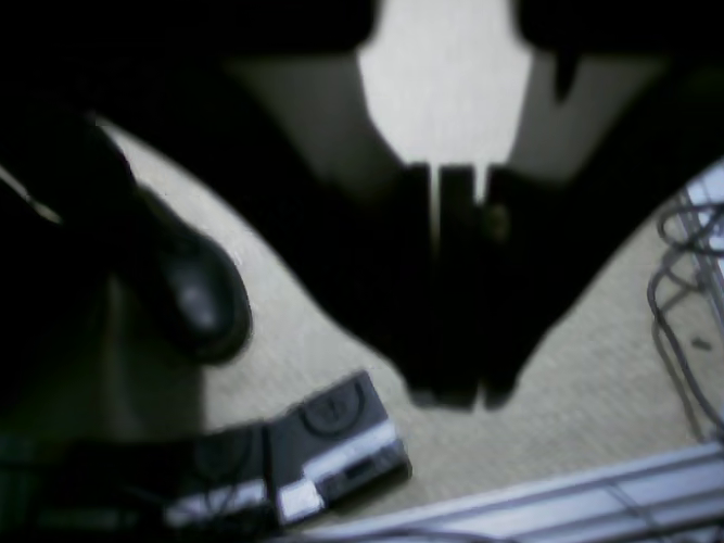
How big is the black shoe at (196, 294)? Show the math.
Actual size ≈ 19.1 cm
Edge pixels: (127, 225), (244, 342)
Size in pixels = √((244 − 127)² + (342 − 225)²) = 165 px
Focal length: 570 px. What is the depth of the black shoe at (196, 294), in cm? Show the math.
Depth = focal length × actual size / size in pixels = 570 × 19.1 / 165 = 66.0 cm
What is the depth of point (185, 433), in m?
0.630
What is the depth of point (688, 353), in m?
0.606
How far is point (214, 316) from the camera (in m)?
0.641
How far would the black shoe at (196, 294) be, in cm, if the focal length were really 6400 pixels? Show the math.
Depth = focal length × actual size / size in pixels = 6400 × 19.1 / 165 = 740.8 cm
